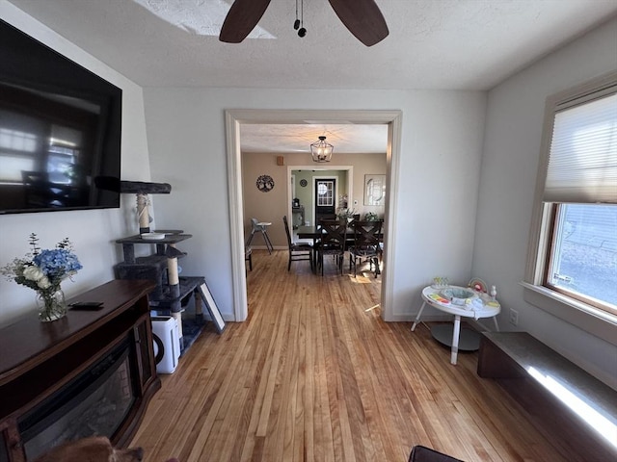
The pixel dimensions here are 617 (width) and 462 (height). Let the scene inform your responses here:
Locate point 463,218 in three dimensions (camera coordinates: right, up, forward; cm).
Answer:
(161, 13, 257)

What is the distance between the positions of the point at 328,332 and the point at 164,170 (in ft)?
7.48

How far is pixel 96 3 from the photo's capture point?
4.25ft

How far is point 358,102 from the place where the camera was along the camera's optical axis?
2381 mm

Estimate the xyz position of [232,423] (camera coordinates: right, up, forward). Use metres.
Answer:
(-0.46, -1.18, 1.51)

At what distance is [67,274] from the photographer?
1207mm

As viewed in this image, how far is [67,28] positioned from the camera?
1493 millimetres

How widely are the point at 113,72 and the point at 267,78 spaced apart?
1.22 metres

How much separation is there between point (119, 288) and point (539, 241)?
9.81 ft

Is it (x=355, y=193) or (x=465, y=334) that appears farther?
(x=355, y=193)

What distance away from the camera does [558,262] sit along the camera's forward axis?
1.80 metres

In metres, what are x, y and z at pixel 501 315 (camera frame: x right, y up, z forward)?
(1.75, -0.76, 2.24)

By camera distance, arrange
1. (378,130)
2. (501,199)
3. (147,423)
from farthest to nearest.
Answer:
(378,130) > (501,199) > (147,423)

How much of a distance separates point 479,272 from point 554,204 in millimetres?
963

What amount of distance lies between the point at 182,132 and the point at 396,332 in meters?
2.88

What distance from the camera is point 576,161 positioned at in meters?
1.59

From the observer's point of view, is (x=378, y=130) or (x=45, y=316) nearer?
(x=45, y=316)

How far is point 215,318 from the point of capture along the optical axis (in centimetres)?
242

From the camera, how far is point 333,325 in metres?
2.61

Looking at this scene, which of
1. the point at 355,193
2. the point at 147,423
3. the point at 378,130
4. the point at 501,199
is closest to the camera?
the point at 147,423

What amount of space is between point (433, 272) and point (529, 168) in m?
1.24

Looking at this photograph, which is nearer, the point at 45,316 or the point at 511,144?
the point at 45,316

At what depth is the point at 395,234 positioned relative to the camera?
2.57 m
